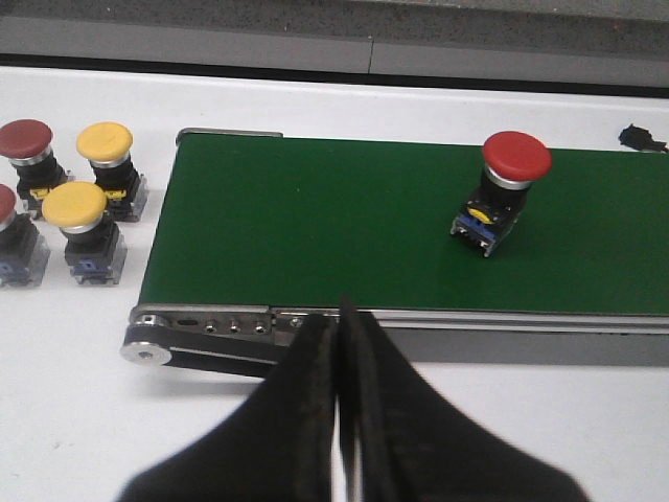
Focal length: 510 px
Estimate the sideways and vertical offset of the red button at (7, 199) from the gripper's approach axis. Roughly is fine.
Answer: The sideways and vertical offset from the gripper's axis to the red button at (7, 199) is 21 centimetres left and 3 centimetres down.
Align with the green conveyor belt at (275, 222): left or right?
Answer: With respect to the fingers, the green conveyor belt is located on the left.
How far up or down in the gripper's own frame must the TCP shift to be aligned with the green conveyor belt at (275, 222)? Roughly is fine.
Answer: In the gripper's frame, the vertical correction needed to align with the green conveyor belt at (275, 222) is 4 centimetres down.
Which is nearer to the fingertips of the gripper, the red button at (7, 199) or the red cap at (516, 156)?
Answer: Of the red button at (7, 199) and the red cap at (516, 156), the one the claw is nearest to is the red cap.
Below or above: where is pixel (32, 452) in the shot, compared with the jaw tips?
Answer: In the shot, pixel (32, 452) is below the jaw tips.
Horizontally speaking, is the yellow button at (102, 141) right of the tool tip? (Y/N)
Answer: N
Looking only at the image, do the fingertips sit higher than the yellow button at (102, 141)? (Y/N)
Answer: N.
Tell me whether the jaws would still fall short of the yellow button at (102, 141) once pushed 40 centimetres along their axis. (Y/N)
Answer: N
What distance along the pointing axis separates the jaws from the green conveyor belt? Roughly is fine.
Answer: The green conveyor belt lies ahead of the gripper tips, along the gripper axis, by 23 centimetres.
